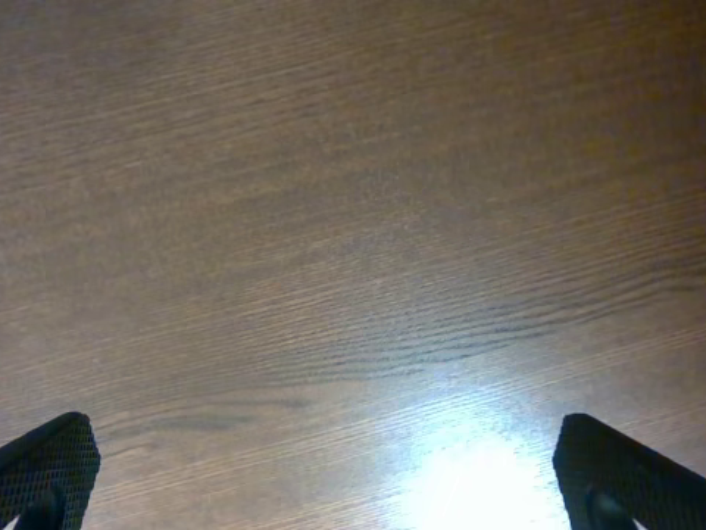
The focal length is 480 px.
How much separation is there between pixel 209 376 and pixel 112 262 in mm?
90

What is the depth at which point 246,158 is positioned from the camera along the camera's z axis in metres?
0.281

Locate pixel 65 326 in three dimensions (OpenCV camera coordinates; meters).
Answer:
(-0.172, 0.037, 0.275)

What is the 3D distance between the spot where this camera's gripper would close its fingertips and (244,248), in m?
0.205

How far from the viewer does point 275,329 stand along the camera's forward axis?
293 millimetres

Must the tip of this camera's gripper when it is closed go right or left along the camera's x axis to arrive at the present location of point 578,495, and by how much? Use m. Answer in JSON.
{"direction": "right", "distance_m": 0.047}

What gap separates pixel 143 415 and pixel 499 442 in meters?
0.230

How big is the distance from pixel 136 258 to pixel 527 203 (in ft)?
0.802

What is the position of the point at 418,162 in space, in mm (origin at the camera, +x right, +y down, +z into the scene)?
(40, -63, 297)

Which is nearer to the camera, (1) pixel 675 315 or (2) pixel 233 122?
(2) pixel 233 122

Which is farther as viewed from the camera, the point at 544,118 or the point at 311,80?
the point at 544,118

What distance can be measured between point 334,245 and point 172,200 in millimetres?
100

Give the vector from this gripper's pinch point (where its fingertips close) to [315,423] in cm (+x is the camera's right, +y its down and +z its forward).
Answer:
(-1.8, 6.6, 20.7)

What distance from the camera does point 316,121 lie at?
0.286m

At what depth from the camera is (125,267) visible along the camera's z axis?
0.277 metres

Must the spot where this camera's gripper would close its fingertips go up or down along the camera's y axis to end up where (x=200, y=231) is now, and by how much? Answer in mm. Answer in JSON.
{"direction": "up", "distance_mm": 54}

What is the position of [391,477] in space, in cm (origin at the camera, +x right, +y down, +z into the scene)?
(2.5, 13.9, 31.3)

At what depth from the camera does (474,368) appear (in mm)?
314

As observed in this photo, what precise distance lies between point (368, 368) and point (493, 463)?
10.8 centimetres

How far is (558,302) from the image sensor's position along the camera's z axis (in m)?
0.318

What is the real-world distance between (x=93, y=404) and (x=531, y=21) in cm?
35.7

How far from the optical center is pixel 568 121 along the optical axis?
0.308m

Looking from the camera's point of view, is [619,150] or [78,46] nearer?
[78,46]

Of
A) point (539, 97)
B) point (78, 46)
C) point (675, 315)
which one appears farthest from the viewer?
point (675, 315)

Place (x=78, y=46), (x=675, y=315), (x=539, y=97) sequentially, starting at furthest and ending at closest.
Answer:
(x=675, y=315) → (x=539, y=97) → (x=78, y=46)

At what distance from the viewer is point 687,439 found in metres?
0.341

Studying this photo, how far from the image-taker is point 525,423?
32.3cm
